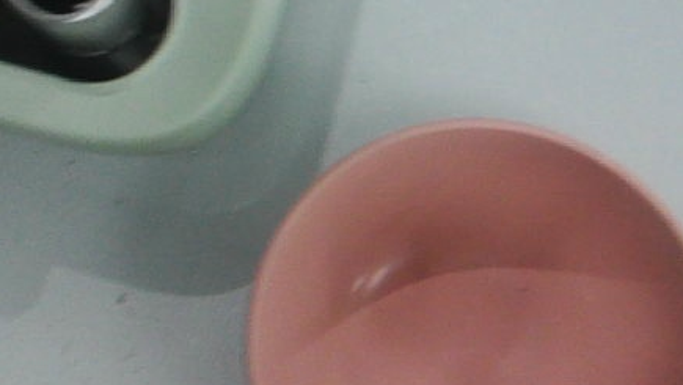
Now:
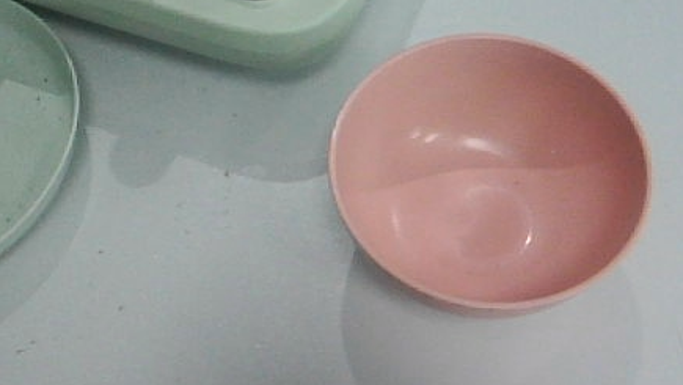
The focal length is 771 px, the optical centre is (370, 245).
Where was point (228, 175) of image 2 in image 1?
[123, 294]
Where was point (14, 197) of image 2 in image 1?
out of view
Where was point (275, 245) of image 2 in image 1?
out of view
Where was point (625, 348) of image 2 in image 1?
out of view
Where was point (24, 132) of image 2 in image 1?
out of view
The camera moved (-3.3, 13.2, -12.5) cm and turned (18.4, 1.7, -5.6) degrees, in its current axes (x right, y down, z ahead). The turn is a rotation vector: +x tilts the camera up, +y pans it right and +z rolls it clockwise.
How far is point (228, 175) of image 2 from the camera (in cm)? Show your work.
Match in image 1: (123, 294)
Lens distortion: small
Corrected for the turn = (123, 294) rotated by (-18.4, -1.7, 5.6) degrees = (62, 530)
Shift in y = 530 − 175 = 355 px
Pixels from centre = 530 − 245 = 285 px
Depth = (focal length × move down − pixels from centre × move ahead) / shift = (771 × 13.2 − 285 × (-12.5)) / 355 = (10177.2 − (-3562.5)) / 355 = 13739.7 / 355 = 38.7 cm
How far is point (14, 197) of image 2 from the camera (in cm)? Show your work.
Match in image 1: out of view, so can't triangulate
Depth by eye ≈ 37.3 cm
